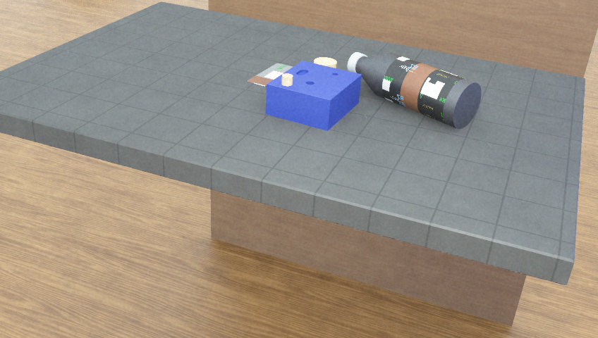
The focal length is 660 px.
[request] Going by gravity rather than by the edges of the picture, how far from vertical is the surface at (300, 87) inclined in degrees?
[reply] 90
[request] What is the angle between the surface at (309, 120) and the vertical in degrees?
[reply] 0
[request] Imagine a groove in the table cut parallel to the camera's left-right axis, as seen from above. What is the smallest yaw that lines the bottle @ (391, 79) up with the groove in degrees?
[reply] 45
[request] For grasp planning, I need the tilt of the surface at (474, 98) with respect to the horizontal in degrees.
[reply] 90
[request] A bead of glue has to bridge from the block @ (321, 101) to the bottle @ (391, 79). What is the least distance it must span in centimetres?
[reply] 1.7
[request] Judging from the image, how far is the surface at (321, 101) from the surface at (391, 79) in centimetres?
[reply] 11.6
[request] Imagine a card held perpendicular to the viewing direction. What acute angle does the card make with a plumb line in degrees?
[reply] 30
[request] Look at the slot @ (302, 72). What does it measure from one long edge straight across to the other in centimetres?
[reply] 1.1
